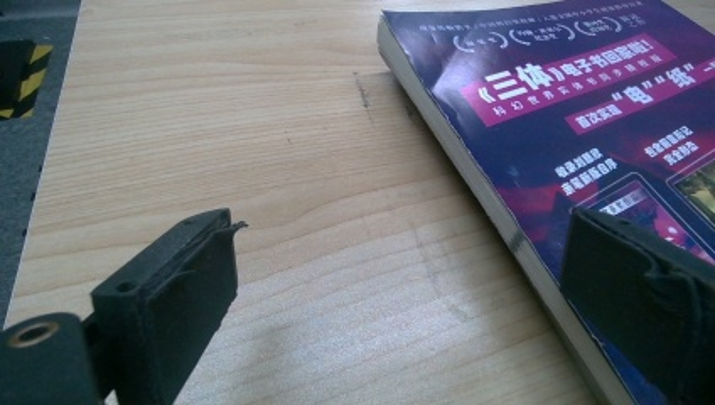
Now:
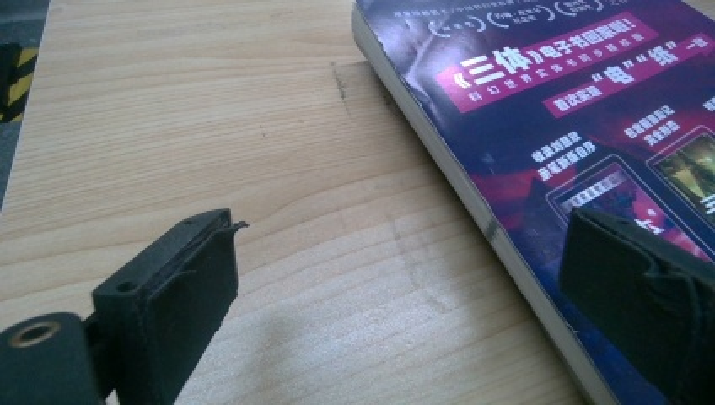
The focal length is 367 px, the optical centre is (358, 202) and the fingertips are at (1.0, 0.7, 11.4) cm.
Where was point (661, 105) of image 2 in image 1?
[680, 125]
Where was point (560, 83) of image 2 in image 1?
[582, 101]
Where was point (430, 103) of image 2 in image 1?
[457, 116]
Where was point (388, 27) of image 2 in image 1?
[415, 40]
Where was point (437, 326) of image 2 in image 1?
[459, 334]
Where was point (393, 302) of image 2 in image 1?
[416, 309]
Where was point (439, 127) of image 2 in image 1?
[465, 139]
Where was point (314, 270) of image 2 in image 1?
[338, 275]
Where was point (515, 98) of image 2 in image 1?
[538, 114]
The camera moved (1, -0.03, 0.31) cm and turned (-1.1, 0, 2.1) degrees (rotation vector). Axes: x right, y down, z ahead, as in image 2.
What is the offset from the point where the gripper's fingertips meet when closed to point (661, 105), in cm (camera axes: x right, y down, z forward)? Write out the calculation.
Same point in image 1: (680, 125)
Lens distortion: small
Corrected for the turn = (680, 125) rotated by (1.1, 0, -2.1) degrees = (678, 106)
Shift in x = 678 - 661 = 17 px
Pixels from centre = 678 - 358 = 320 px
Depth = (focal length * move right - pixels from centre * move ahead) / shift = (367 * 1 - 320 * 0.31) / 17 = (367 - 99.2) / 17 = 267.8 / 17 = 15.8 cm
Right of the camera: about 13.2 cm
Down from the camera: about -4.2 cm
Offset = (right, down, depth) - fingertips = (13.2, -4.2, 15.8) - (1.0, 0.7, 11.4) = (12.2, -4.9, 4.4) cm
Would the fingertips close on that exact spot? no
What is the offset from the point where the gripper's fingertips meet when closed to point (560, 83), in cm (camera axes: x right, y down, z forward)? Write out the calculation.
Same point in image 1: (582, 101)
Lens distortion: small
Corrected for the turn = (582, 101) rotated by (1.1, 0, -2.1) degrees = (579, 85)
Shift in x = 579 - 560 = 19 px
Pixels from centre = 579 - 358 = 221 px
Depth = (focal length * move right - pixels from centre * move ahead) / shift = (367 * 1 - 221 * 0.31) / 19 = (367 - 68.51) / 19 = 298.49 / 19 = 15.7 cm
Right of the camera = (x - centre x) * depth / focal length = (560 - 358) * 15.7 / 367 = 8.6 cm
Down from the camera = (y - centre y) * depth / focal length = (83 - 202) * 15.7 / 367 = -5.1 cm
Offset = (right, down, depth) - fingertips = (8.6, -5.1, 15.7) - (1.0, 0.7, 11.4) = (7.6, -5.8, 4.3) cm
Would the fingertips close on that exact spot? no
